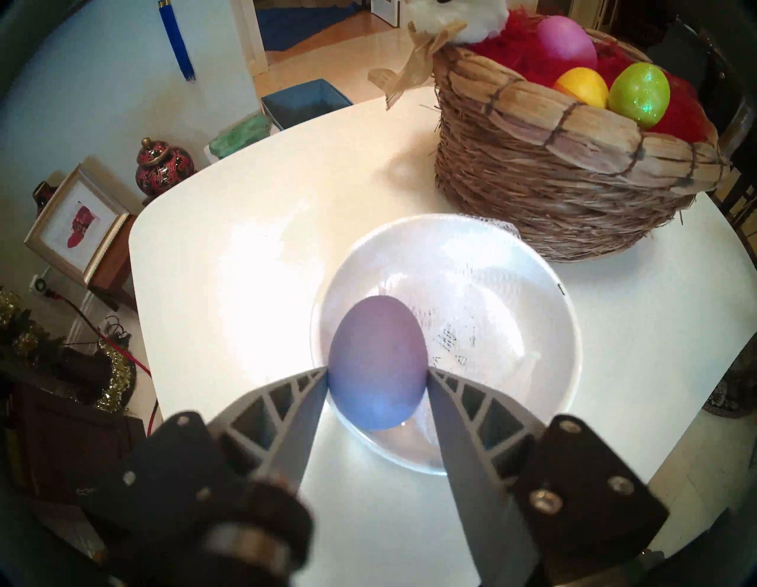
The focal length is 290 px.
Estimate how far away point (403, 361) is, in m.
0.116
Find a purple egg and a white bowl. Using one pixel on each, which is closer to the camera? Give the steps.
Purple egg: at (377, 355), depth ≈ 11.4 cm
White bowl: at (492, 308), depth ≈ 17.5 cm
Compare the depths: 11.4 < 17.5
Closer: purple egg
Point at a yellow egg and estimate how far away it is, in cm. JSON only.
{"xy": [584, 84], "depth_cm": 13.8}
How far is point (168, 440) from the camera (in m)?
0.064
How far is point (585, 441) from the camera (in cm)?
6.1
